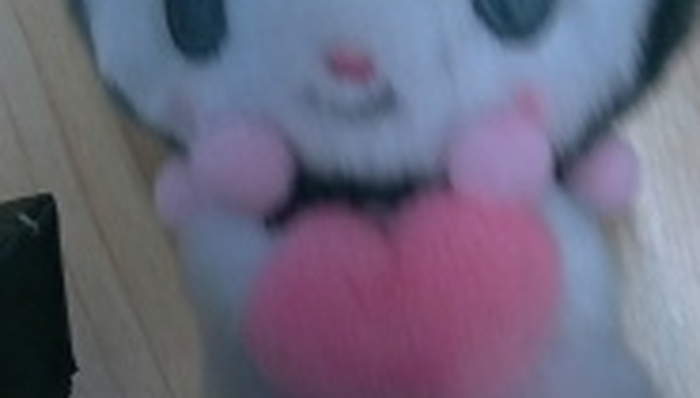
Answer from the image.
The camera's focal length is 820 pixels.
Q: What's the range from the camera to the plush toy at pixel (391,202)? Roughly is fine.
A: About 70 mm.
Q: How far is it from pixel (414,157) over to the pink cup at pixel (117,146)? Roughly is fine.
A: I don't see the pink cup anywhere in the frame.
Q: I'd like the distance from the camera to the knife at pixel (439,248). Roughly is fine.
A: There isn't a knife in this view.
